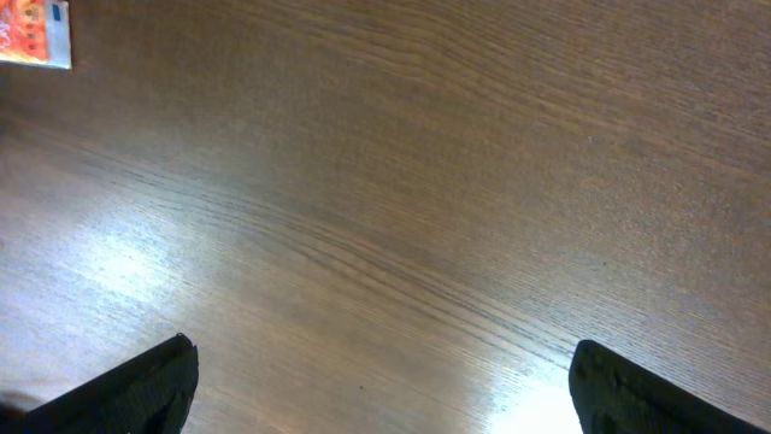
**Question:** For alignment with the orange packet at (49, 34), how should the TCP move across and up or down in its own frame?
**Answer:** The alignment correction needed for the orange packet at (49, 34) in the gripper's own frame is 268 millimetres left and 75 millimetres up.

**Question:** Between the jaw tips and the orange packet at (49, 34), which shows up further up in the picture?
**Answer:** In the picture, the orange packet at (49, 34) appears further up.

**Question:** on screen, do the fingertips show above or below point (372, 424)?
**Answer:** The fingertips appear above point (372, 424) in the photo.

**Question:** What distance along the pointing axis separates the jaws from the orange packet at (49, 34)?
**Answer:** The fingertips would come level with the orange packet at (49, 34) after a forward move of 269 millimetres.

